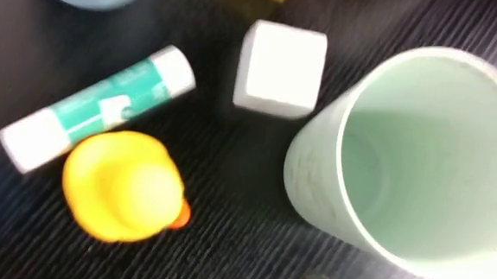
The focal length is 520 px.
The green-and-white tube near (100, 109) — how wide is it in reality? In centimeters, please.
To grasp the green-and-white tube near (100, 109), the gripper must open about 2.0 cm.
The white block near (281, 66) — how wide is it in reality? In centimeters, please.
To grasp the white block near (281, 66), the gripper must open about 3.7 cm.
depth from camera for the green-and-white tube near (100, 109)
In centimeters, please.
Seen from the camera, the green-and-white tube near (100, 109) lies at a depth of 22.6 cm.
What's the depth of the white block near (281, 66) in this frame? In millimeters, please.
In camera coordinates, the white block near (281, 66) has a depth of 230 mm.
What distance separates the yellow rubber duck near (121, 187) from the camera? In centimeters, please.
The depth of the yellow rubber duck near (121, 187) is 20.4 cm.
